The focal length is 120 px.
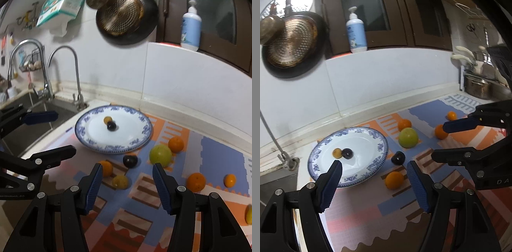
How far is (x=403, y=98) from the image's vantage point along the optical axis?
466 mm

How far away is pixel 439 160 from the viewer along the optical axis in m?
0.12

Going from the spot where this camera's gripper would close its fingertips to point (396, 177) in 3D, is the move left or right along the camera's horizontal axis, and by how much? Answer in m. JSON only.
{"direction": "right", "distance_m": 0.032}

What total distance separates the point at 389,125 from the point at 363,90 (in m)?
0.15

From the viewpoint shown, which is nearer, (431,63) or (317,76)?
(317,76)

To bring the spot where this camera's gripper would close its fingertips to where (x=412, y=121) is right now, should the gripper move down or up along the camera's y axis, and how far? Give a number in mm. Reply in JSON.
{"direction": "up", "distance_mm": 54}

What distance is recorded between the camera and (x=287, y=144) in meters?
0.31

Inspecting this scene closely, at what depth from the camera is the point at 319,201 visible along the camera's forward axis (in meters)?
0.06

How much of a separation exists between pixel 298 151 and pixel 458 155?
1.432ft

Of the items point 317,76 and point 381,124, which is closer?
point 317,76

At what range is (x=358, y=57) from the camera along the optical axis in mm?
333

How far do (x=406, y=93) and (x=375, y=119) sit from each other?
0.579 feet

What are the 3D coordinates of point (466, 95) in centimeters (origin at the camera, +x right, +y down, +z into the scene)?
(47.9, -18.6, 57.2)

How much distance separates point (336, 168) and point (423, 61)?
0.53m

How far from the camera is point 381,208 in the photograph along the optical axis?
0.542 feet

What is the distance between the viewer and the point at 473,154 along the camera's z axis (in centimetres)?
8.5

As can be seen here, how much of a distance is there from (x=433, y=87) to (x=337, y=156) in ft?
1.70

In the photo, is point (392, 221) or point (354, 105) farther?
point (354, 105)

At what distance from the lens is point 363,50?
0.34 meters

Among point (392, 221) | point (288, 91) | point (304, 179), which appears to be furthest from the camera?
point (288, 91)

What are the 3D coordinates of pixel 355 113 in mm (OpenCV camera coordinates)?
(-104, -42, 402)

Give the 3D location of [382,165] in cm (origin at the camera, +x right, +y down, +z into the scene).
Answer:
(-0.6, 8.0, 23.5)

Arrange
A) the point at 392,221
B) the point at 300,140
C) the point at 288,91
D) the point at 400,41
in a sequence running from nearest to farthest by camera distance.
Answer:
the point at 392,221 < the point at 288,91 < the point at 300,140 < the point at 400,41

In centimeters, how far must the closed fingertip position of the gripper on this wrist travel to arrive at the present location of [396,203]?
10.5

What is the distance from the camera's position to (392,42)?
0.42m

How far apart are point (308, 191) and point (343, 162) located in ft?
0.71

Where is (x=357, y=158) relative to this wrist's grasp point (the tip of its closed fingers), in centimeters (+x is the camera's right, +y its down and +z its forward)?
(-5.4, 3.7, 14.2)
